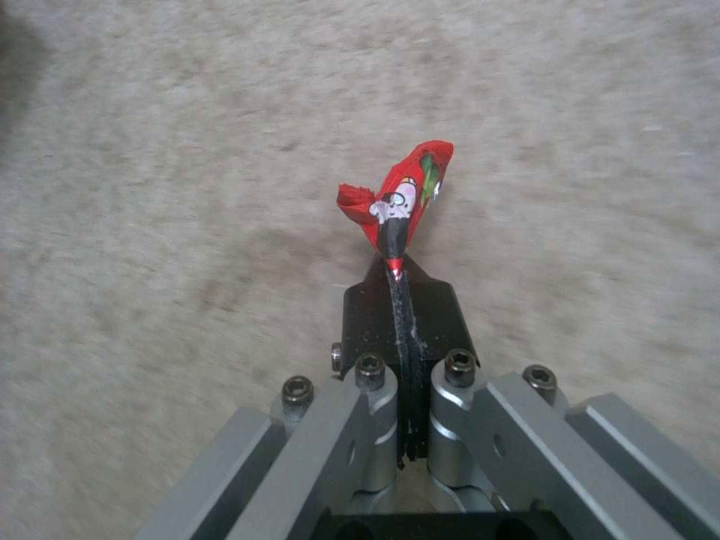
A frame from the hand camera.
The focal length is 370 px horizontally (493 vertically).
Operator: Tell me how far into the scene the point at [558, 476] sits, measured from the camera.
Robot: about 0.063 meters
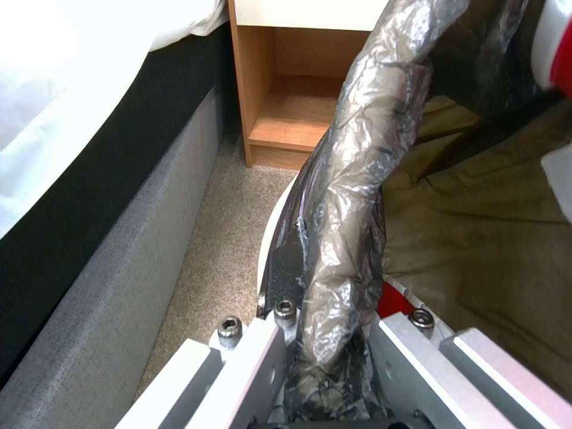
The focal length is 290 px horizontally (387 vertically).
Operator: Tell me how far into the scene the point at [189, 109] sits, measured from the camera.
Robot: about 0.546 meters
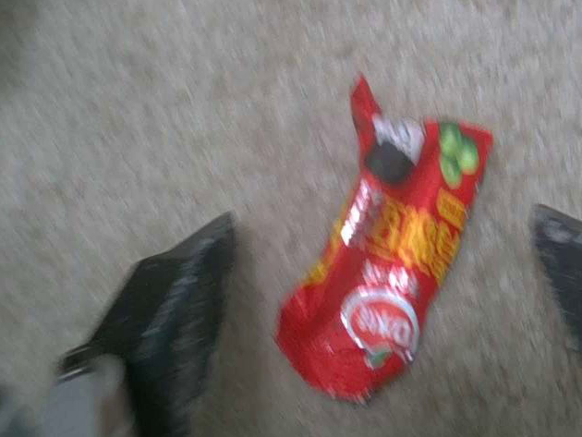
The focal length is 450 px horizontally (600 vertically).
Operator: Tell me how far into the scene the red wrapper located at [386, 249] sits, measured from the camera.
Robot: about 0.118 meters
